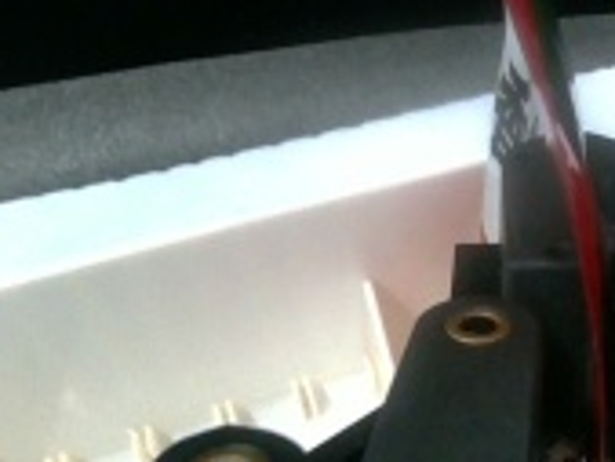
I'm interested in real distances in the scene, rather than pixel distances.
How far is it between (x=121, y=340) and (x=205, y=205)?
12.7 cm

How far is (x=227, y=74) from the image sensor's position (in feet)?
4.87

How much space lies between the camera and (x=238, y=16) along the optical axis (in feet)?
4.03

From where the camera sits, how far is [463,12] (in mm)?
1242

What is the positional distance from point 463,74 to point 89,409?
4.004 feet

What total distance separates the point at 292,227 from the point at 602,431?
0.503ft

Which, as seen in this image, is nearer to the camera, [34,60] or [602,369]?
[602,369]

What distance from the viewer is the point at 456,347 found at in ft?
0.23

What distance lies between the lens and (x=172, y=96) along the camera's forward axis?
4.799 feet

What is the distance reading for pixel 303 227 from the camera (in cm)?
22.7

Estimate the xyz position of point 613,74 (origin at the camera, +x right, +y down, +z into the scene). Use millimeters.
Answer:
(154, -79, 378)

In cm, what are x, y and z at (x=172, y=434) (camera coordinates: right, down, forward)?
(-4.1, 6.5, 27.8)

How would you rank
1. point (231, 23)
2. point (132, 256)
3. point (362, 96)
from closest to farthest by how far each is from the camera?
point (132, 256) → point (231, 23) → point (362, 96)

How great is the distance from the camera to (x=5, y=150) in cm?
142.7

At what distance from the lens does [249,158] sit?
37.8 cm

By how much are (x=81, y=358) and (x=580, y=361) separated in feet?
0.62

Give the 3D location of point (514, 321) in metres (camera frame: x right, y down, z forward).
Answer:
(0.019, 0.008, 0.072)

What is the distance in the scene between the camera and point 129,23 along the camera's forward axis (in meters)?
1.23

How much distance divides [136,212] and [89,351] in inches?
5.17

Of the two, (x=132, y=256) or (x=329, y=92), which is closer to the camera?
(x=132, y=256)

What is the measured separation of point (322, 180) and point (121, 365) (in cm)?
13.9

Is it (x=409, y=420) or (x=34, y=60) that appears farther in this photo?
(x=34, y=60)

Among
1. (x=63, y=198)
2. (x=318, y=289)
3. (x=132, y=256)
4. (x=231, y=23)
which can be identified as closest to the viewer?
(x=132, y=256)
